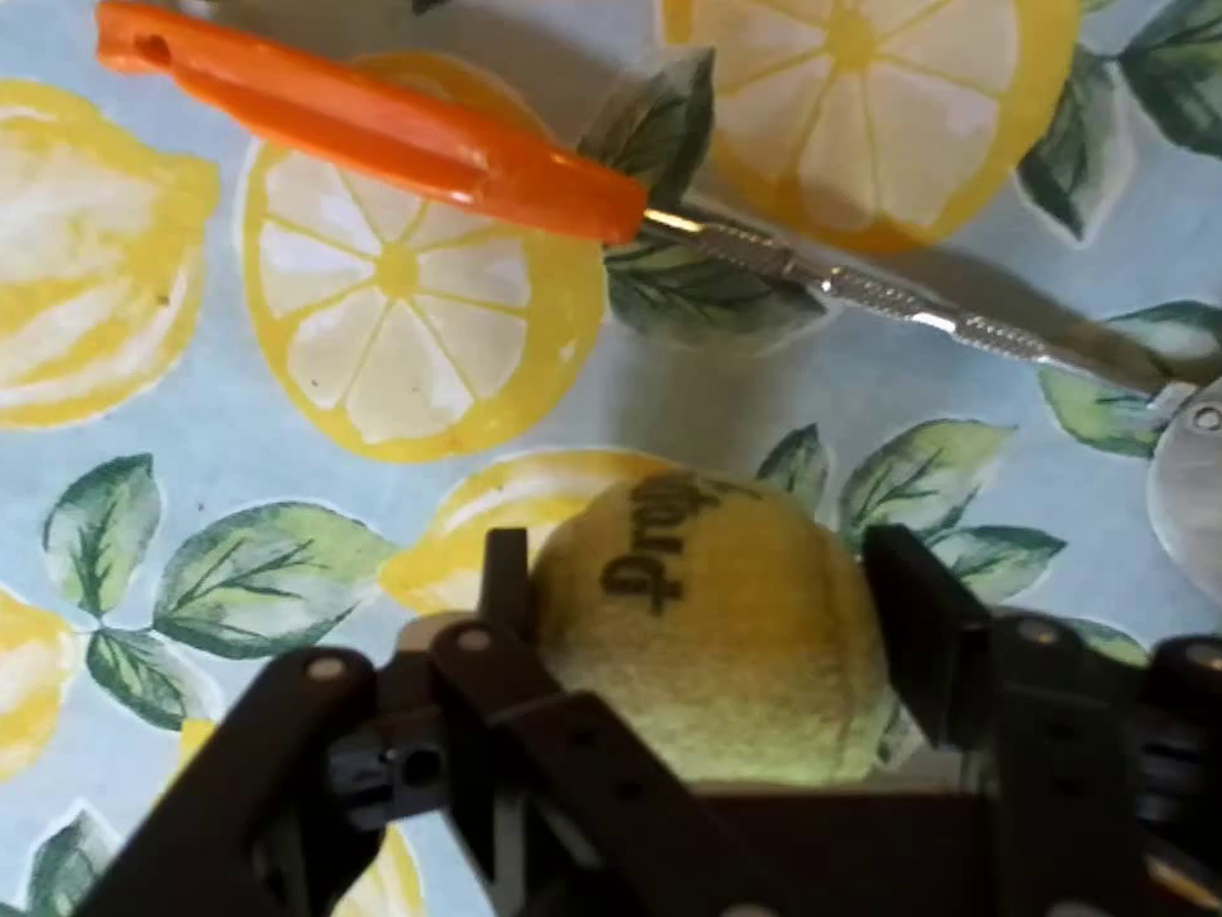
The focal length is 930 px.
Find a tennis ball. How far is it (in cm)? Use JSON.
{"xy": [716, 638], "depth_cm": 14.2}
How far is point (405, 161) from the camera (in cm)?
17.1
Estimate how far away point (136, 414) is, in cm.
20.2
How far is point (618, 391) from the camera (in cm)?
19.6
